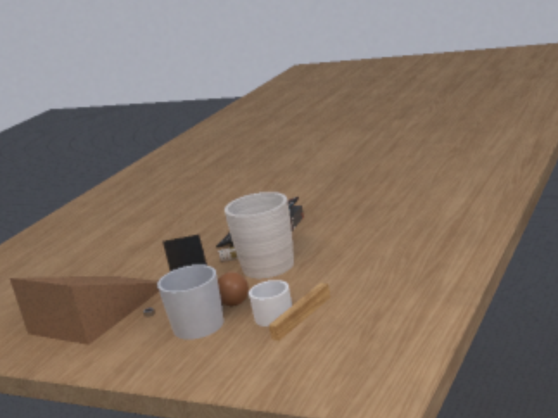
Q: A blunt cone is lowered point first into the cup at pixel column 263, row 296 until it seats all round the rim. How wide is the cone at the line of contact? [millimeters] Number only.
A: 42
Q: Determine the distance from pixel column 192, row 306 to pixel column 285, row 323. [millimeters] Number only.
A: 111
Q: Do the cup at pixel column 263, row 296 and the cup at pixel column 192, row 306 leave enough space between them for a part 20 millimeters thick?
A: yes
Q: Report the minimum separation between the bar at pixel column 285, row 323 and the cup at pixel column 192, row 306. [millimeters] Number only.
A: 77
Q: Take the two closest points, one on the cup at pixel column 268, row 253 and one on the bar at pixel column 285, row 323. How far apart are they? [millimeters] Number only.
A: 96
